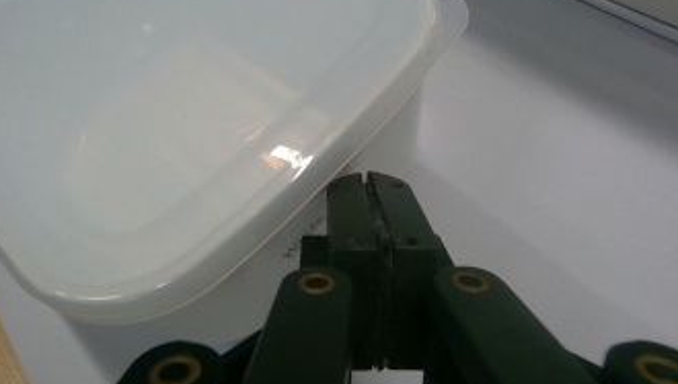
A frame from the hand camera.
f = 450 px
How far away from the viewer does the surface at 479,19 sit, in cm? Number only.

18.7

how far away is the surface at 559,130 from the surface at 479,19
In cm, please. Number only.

6.1

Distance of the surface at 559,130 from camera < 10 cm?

Nope

